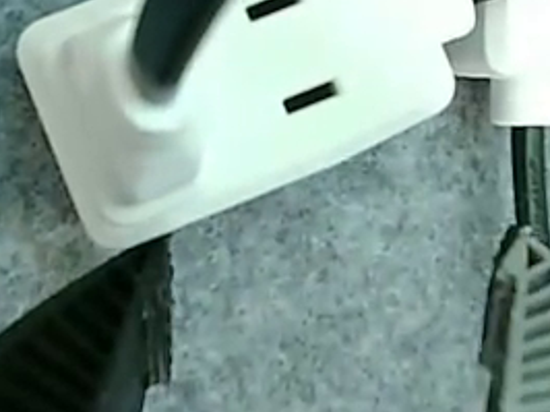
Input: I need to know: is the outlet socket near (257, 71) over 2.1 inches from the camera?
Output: yep
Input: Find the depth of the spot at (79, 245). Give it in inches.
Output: 5.1
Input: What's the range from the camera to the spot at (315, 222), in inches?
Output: 5.6
